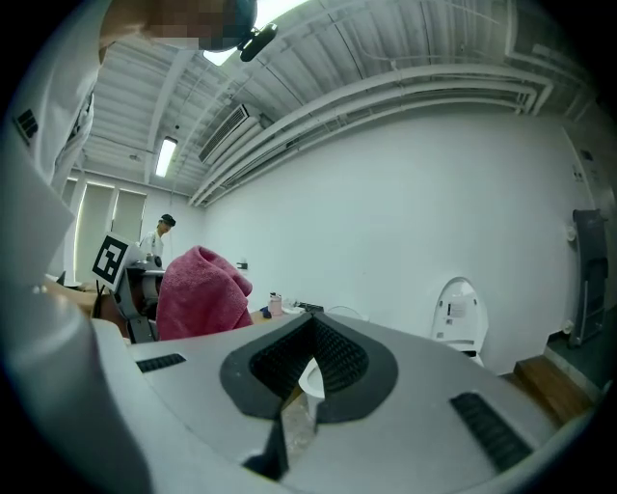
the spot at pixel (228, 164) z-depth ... 1853 mm
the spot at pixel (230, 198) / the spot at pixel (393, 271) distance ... 3060 mm
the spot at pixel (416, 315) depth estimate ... 877 mm
